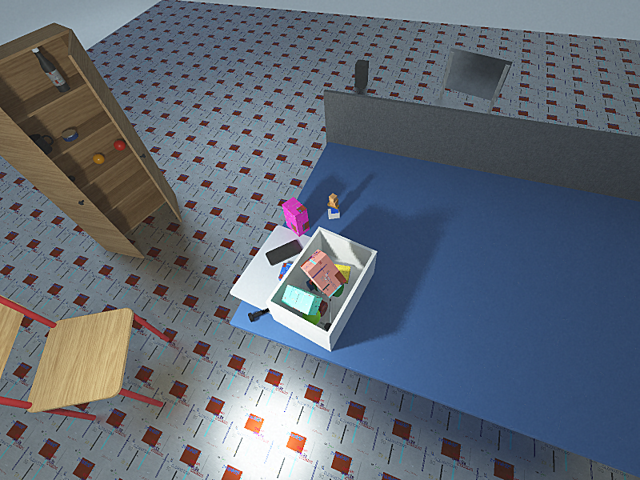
Query: Depth to the spot at <286, 264>, please. Use m.
Result: 1.41 metres.
Query: Depth to the spot at <500, 257>, please. Use m.
Result: 1.40 metres.
Query: Depth to the box at <302, 300>, please. Use m.
Result: 1.15 metres.
Query: Depth to the phone at <283, 252>, please. Use m.
Result: 1.47 metres.
Query: Depth to the spot at <208, 241>, please. Use m.
Result: 2.51 metres.
Query: Depth to the spot at <325, 314>, please. Use m.
Result: 1.30 metres.
